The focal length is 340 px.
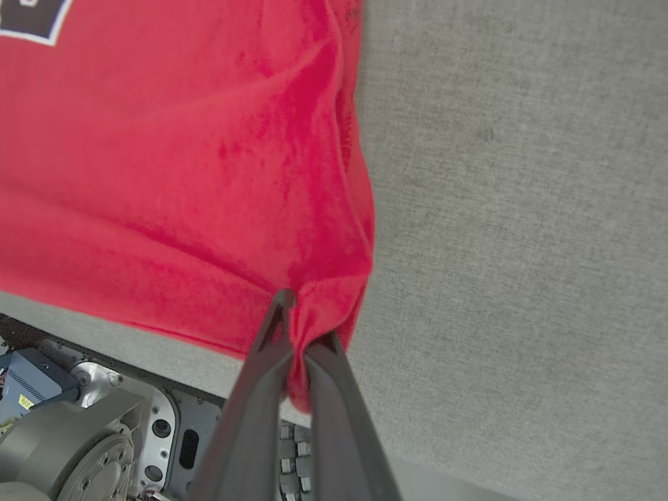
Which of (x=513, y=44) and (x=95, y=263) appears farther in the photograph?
(x=95, y=263)

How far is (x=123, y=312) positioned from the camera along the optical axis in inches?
6.24

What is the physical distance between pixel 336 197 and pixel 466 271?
0.189 feet

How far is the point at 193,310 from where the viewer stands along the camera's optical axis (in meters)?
0.152

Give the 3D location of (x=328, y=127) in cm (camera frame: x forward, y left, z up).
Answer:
(13.1, 0.2, 4.7)

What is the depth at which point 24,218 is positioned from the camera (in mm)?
157

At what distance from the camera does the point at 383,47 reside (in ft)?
0.437

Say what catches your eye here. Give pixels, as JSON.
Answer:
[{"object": "table", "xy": [552, 244]}]

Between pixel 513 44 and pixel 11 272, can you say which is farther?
pixel 11 272

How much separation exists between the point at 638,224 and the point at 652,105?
0.136ft

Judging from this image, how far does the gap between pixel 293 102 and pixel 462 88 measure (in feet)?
0.206

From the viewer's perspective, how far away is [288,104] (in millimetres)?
132

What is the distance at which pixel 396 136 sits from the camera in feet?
0.441

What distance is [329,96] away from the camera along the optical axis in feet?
0.424

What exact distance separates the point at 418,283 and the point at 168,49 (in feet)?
0.467

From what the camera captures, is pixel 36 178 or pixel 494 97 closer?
pixel 494 97

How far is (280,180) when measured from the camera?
0.453 feet

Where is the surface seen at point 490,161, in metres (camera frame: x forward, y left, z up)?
(0.131, -0.057, 0.033)
